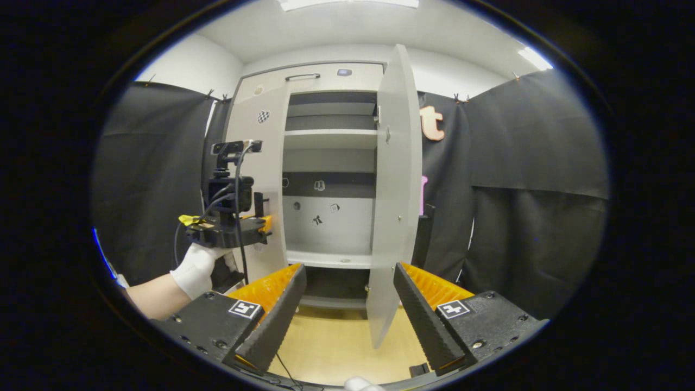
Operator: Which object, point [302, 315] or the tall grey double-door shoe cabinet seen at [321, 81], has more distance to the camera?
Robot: point [302, 315]
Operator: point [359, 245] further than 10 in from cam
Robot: yes
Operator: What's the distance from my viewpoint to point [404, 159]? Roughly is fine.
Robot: 22 cm
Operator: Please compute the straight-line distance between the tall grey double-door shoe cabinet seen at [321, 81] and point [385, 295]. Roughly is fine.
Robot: 67 cm
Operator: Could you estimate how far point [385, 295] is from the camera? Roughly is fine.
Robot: 30 cm
